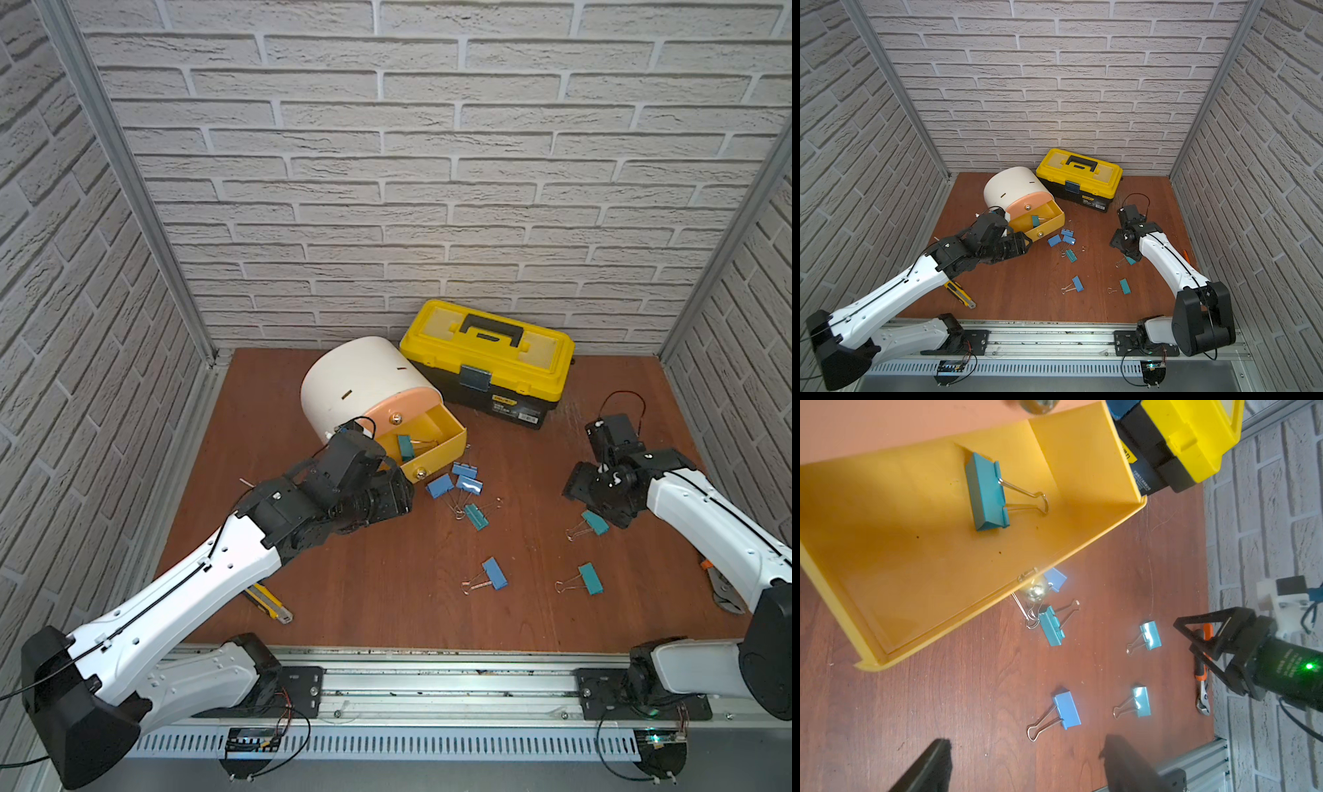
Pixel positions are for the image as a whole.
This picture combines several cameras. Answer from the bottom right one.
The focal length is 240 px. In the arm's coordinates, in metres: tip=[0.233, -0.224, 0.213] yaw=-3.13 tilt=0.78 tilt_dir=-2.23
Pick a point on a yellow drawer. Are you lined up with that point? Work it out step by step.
Yellow drawer: at (880, 540)
Spot straight below the gripper: (936, 674)
Error right in the picture ≈ -0.059 m
Error up in the picture ≈ 0.102 m
Picture right, in the arm's axes = (cos(yaw), sin(yaw)) = (cos(-3.13), sin(-3.13)) = (-1.000, -0.012)
Picture up, in the arm's axes = (-sin(yaw), cos(yaw)) = (0.012, -1.000)
Move = error right · picture right + error up · picture up = -0.059 · (-1.000, -0.012) + 0.102 · (0.012, -1.000) = (0.060, -0.101) m
Goal = tip + move = (0.233, -0.224) + (0.060, -0.101) = (0.293, -0.325) m
Distance to move = √(0.060² + (-0.101)²) = 0.117 m
Lined up (within 0.02 m)? 0.117 ≥ 0.02, so no
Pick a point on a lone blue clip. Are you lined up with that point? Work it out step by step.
Lone blue clip: at (1066, 710)
Spot straight below the gripper: (936, 674)
Error right in the picture ≈ 0.177 m
Error up in the picture ≈ -0.059 m
Picture right, in the arm's axes = (cos(yaw), sin(yaw)) = (cos(-3.13), sin(-3.13)) = (-1.000, -0.012)
Picture up, in the arm's axes = (-sin(yaw), cos(yaw)) = (0.012, -1.000)
Move = error right · picture right + error up · picture up = 0.177 · (-1.000, -0.012) + (-0.059) · (0.012, -1.000) = (-0.178, 0.057) m
Goal = tip + move = (0.233, -0.224) + (-0.178, 0.057) = (0.055, -0.167) m
Distance to move = √((-0.178)² + 0.057²) = 0.187 m
Lined up (within 0.02 m)? 0.187 ≥ 0.02, so no
